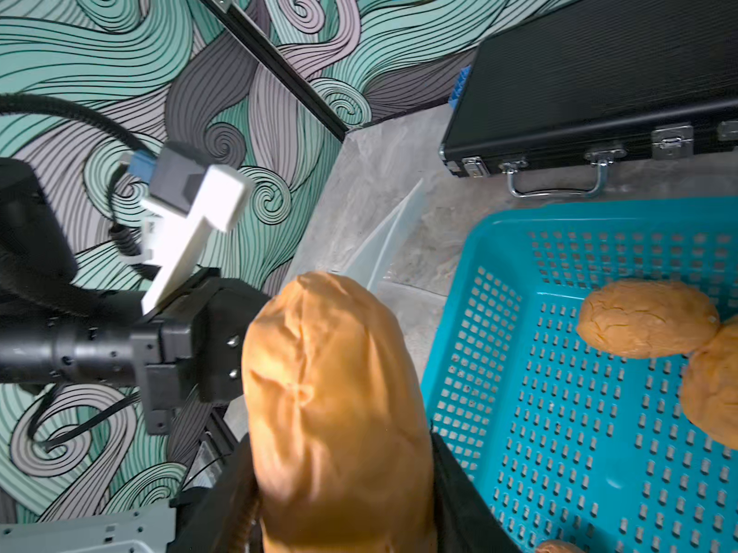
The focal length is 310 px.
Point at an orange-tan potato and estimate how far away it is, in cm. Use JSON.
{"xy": [643, 319], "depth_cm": 24.2}
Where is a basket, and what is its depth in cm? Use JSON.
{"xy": [575, 444], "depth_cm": 27.9}
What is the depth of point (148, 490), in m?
0.673
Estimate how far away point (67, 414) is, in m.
0.564
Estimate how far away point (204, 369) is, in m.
0.193
